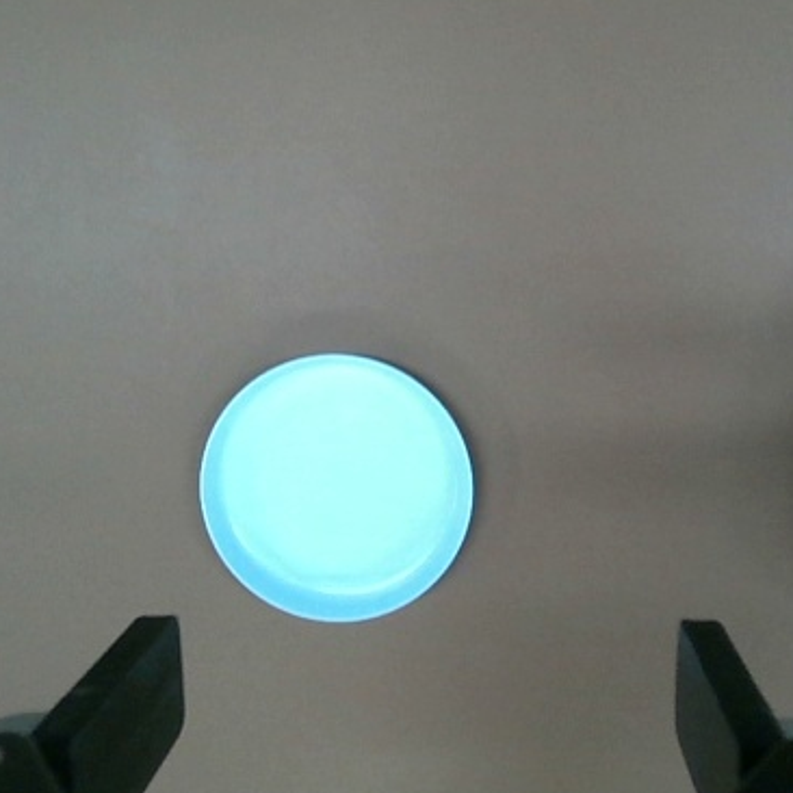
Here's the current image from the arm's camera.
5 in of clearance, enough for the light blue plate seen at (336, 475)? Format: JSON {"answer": false}
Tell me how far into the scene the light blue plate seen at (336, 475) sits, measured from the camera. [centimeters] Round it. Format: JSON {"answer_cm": 59}
